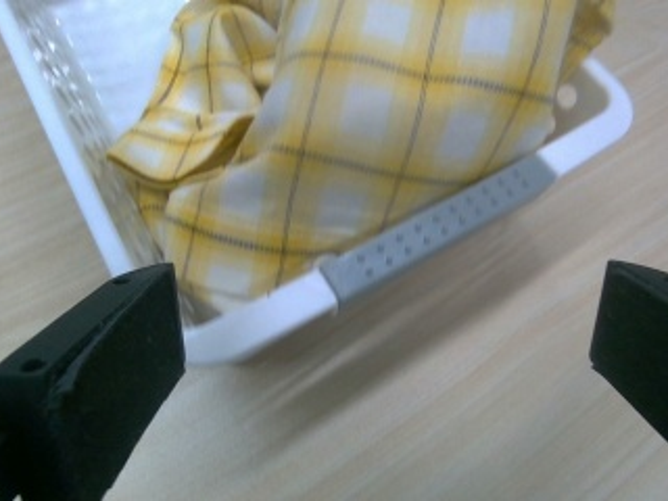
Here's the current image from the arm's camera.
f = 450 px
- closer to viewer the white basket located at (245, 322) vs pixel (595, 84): the white basket located at (245, 322)
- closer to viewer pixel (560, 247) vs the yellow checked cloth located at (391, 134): the yellow checked cloth located at (391, 134)
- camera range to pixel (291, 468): 169 millimeters
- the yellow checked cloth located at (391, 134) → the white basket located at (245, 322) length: 64 millimeters
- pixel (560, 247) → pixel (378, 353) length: 103 millimeters
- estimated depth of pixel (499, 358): 191 millimeters
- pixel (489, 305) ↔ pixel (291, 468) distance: 107 millimeters
